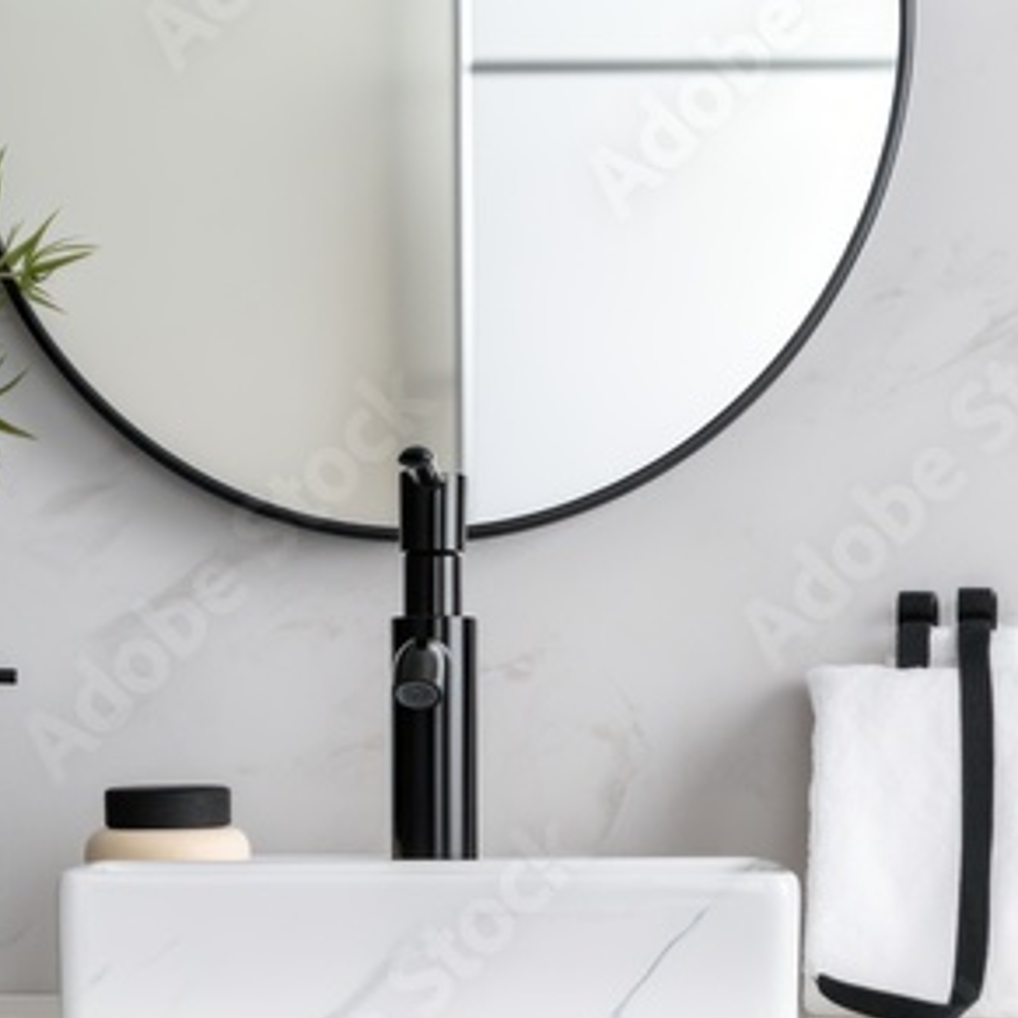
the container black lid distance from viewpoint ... 1.91 m.
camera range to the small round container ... 1.91 m.
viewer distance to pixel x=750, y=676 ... 2.07 m.
